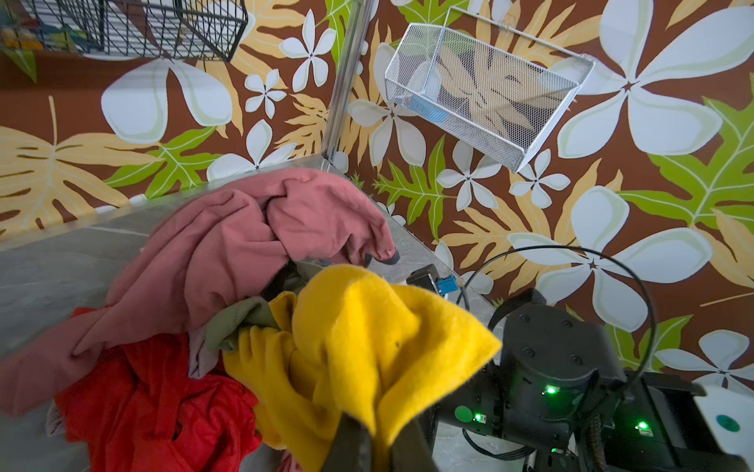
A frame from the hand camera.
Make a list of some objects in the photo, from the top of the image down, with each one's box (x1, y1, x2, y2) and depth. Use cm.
- white mesh basket: [385, 23, 594, 171], 48.4 cm
- red cloth: [55, 334, 261, 472], 24.6 cm

